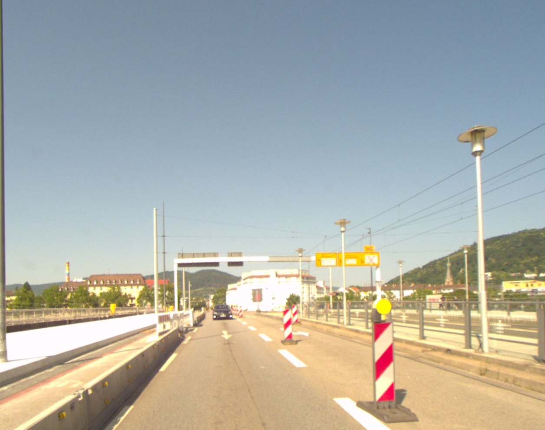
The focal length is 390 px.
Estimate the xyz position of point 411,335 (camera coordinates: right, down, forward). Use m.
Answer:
(4.44, 3.95, 12.99)

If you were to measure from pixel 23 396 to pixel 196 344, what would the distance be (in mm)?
7807

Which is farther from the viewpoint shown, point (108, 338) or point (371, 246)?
point (371, 246)

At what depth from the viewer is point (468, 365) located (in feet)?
26.7

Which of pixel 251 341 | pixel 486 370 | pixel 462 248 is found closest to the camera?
pixel 486 370

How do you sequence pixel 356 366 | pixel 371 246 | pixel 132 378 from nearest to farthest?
pixel 132 378, pixel 356 366, pixel 371 246

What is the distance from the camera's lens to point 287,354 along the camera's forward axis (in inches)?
436

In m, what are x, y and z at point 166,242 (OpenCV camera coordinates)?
(-11.29, 2.77, 40.20)

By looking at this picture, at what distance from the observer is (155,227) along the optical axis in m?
33.7

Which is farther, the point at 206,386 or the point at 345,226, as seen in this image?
the point at 345,226

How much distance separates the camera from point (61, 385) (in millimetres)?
7171

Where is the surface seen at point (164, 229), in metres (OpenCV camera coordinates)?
(-11.40, 1.37, 40.45)

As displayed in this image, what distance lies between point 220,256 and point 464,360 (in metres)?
46.8

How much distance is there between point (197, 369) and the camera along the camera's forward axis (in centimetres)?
888

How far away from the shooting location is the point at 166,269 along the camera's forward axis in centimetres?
3956

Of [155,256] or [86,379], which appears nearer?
[86,379]

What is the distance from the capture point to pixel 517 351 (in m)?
9.01

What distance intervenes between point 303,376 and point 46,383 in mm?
5735

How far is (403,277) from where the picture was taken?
118 ft

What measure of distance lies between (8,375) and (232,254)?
159 feet

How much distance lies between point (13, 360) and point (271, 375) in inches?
282

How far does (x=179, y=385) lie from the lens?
7.10 meters

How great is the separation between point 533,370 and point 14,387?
10035mm
